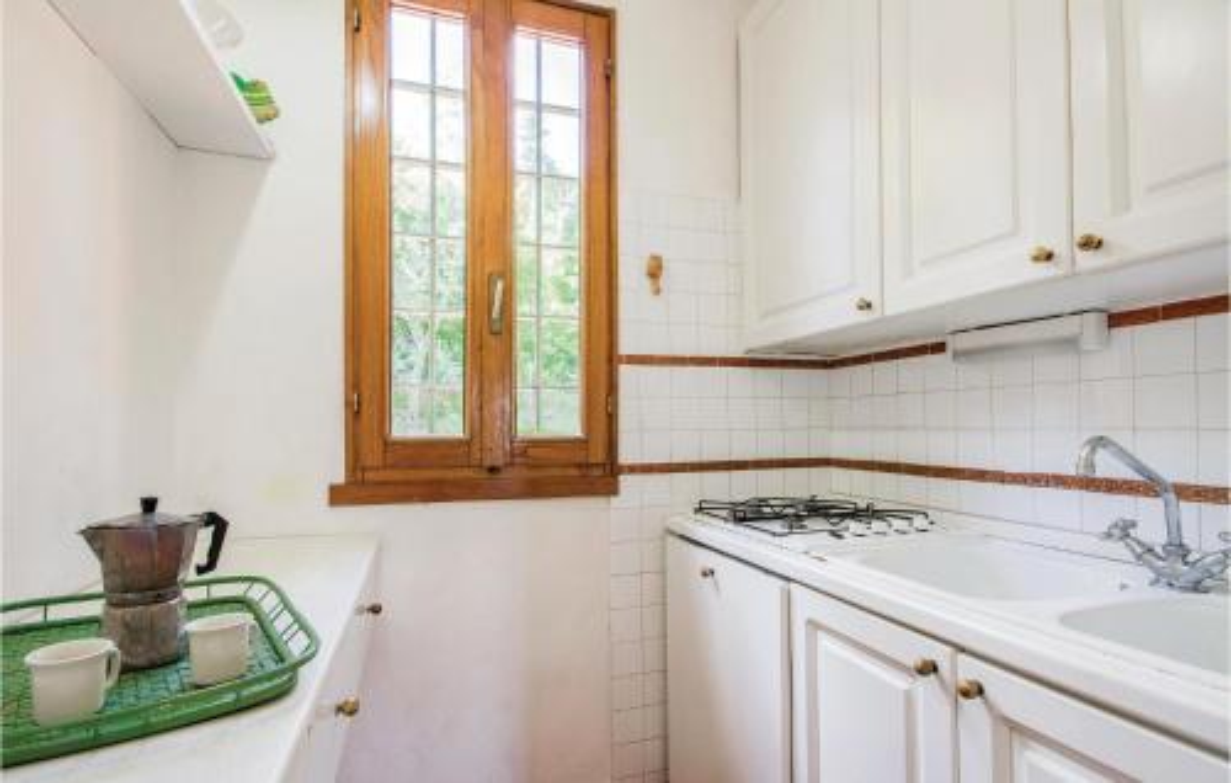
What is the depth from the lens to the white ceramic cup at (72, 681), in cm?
58.7
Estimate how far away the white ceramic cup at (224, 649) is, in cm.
67.2
